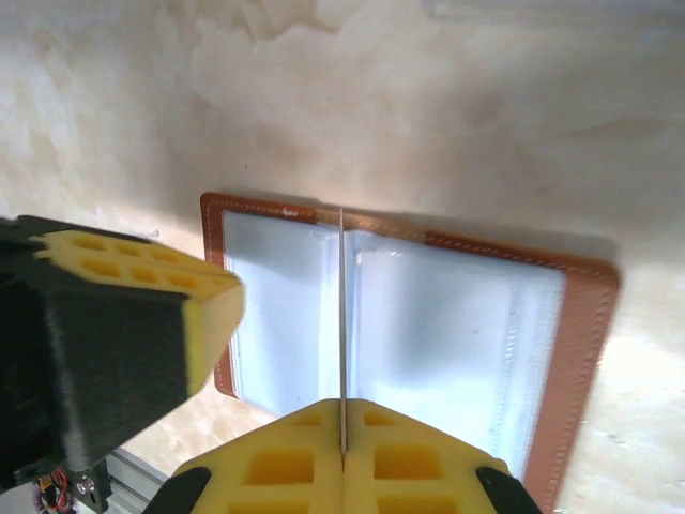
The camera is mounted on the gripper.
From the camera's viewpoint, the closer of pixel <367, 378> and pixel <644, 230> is pixel <644, 230>.
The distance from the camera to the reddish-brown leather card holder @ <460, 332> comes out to 14.0 centimeters.
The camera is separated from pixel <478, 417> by 14.7 centimeters.
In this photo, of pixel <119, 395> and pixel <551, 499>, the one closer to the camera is pixel <119, 395>.
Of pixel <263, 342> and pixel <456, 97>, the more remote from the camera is pixel <263, 342>.
